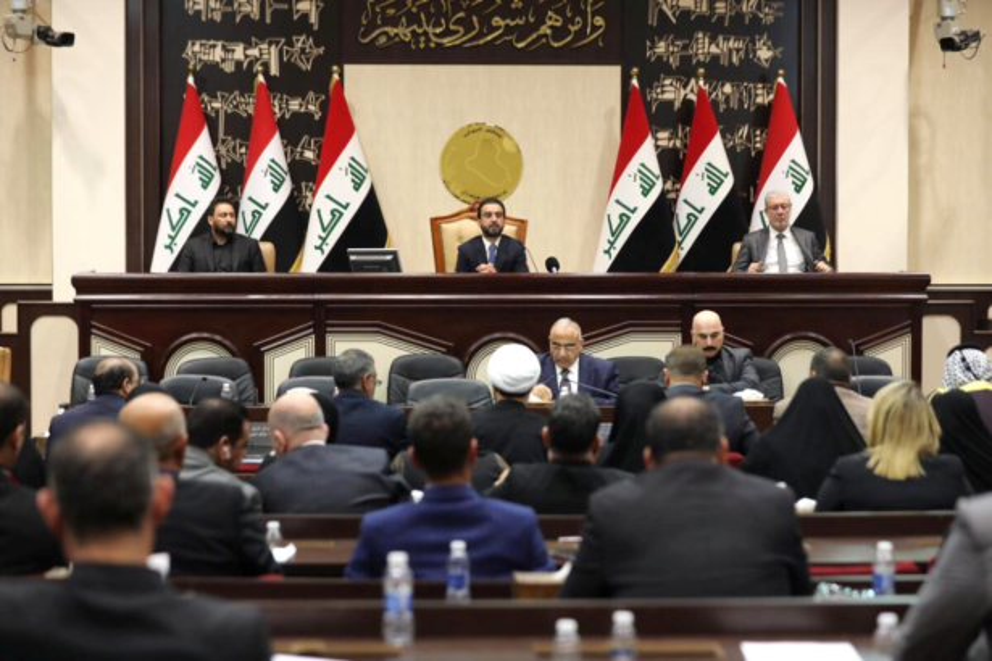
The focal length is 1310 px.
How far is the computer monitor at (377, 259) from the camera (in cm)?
854.7
